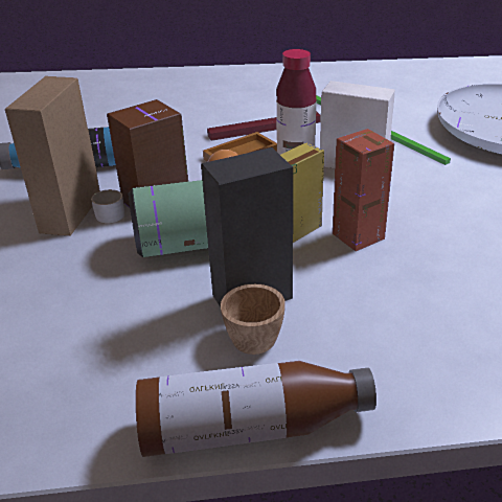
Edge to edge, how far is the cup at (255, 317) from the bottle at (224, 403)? About 4.0 cm
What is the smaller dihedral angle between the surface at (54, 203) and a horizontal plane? About 90 deg
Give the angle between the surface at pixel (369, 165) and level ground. About 90 deg
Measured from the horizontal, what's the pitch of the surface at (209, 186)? About 90 deg
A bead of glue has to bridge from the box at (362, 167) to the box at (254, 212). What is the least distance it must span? About 8.7 cm
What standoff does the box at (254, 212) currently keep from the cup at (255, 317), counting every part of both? About 0.5 cm
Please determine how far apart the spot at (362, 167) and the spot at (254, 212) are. About 12.8 cm
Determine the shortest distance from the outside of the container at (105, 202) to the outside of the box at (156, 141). About 0.7 cm
